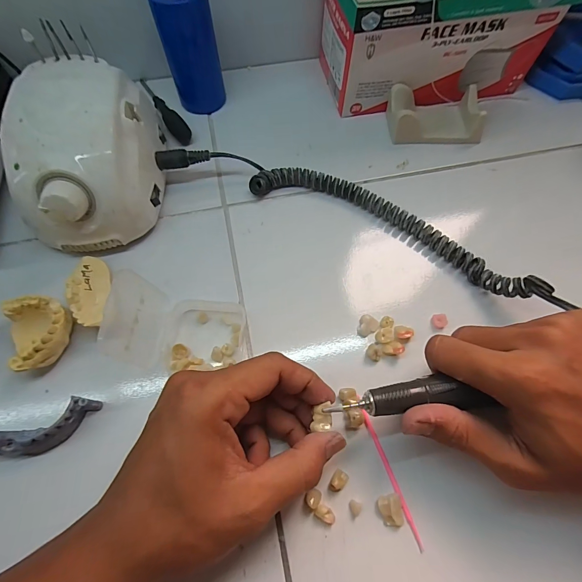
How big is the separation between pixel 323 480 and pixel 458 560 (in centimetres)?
9.3

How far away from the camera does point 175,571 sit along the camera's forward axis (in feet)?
0.528

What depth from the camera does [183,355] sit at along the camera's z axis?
25.3 centimetres

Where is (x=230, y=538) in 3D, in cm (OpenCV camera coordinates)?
(-3.0, 12.2, 16.5)

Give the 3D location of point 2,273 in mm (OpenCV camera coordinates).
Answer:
(-246, -15, 287)

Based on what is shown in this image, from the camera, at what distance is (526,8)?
11.15 inches

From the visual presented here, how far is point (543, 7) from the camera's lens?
28.4 centimetres

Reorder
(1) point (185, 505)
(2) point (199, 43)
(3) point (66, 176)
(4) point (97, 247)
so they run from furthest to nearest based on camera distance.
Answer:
(2) point (199, 43) → (4) point (97, 247) → (3) point (66, 176) → (1) point (185, 505)

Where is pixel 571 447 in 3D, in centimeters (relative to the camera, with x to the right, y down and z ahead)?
(14.2, 7.9, 17.0)

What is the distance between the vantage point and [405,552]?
20.8 cm

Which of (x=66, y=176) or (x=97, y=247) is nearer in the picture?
(x=66, y=176)

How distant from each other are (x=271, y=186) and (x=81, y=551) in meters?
0.280

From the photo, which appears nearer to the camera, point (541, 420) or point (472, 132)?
point (541, 420)

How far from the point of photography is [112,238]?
0.277 metres

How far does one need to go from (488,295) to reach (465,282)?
1.9 centimetres

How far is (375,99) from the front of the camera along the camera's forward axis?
1.122ft

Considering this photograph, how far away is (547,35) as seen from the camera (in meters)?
0.315

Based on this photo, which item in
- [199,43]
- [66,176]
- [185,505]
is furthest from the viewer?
[199,43]

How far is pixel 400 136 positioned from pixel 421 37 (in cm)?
7.9

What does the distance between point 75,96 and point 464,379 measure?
1.092 feet

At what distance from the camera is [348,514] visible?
21.6cm

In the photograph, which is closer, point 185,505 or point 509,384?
point 185,505

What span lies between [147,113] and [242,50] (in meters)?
0.250
